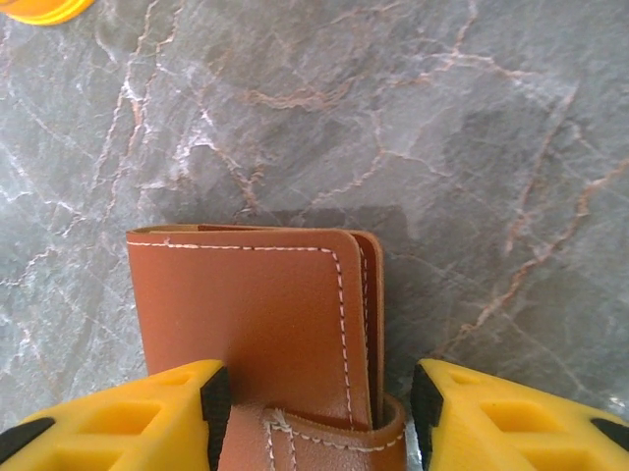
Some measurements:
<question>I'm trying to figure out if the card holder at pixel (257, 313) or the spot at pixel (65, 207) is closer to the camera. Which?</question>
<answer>The card holder at pixel (257, 313) is in front.</answer>
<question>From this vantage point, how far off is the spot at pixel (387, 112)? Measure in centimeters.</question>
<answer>Close to 8.9 centimeters.</answer>
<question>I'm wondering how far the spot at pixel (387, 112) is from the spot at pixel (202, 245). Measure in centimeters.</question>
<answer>Just about 5.3 centimeters.</answer>
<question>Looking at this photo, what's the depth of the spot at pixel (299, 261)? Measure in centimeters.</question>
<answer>It's roughly 7.9 centimeters from the lens.</answer>
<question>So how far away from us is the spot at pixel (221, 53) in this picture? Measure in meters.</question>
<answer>Roughly 0.104 meters.</answer>
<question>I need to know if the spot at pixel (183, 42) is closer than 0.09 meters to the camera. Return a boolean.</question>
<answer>false</answer>
